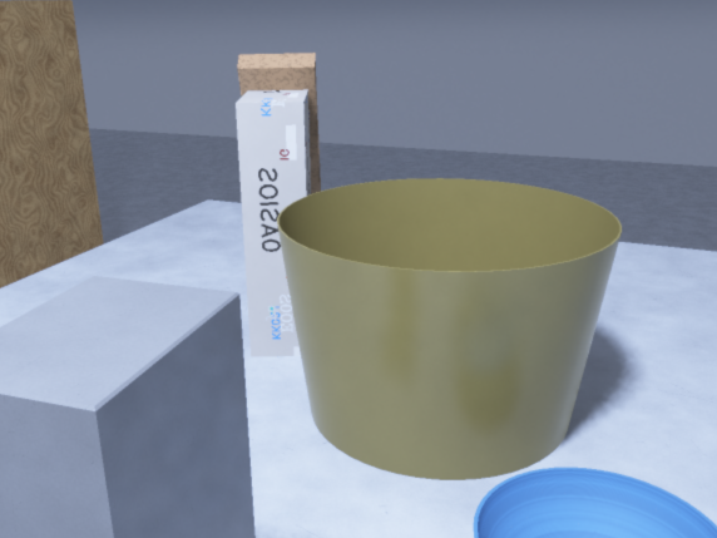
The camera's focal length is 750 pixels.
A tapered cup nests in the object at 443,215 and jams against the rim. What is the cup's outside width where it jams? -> 209 mm
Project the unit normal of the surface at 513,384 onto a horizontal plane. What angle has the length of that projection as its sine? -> 83 deg
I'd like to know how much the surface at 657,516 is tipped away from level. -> 57 deg
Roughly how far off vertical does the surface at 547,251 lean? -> 8 deg
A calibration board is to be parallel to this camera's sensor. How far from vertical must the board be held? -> 20 deg
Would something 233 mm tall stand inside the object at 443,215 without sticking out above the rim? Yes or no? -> No
